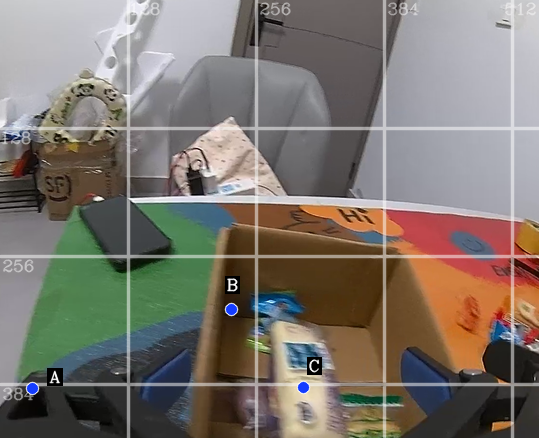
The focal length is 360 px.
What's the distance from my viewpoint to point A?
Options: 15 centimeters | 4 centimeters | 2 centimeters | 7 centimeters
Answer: 7 centimeters
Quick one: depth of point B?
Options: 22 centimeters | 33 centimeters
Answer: 33 centimeters
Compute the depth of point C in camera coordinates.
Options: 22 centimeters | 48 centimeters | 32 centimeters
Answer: 22 centimeters
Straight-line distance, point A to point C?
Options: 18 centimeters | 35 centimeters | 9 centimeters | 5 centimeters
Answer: 18 centimeters
